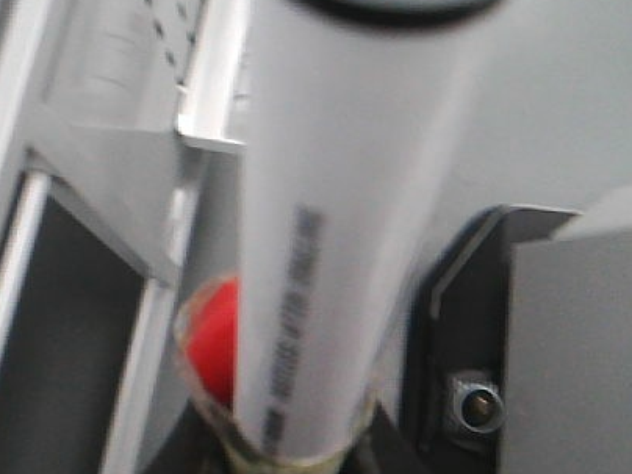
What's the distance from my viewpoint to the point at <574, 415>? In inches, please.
27.4 in from the camera.
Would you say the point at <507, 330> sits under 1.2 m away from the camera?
Yes.
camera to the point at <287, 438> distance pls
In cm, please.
The point at <287, 438> sits about 8.2 cm away.
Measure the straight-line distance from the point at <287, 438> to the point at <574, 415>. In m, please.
roughly 0.669 m
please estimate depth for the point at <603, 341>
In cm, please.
67.5 cm, roughly.
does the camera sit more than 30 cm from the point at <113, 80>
Yes.
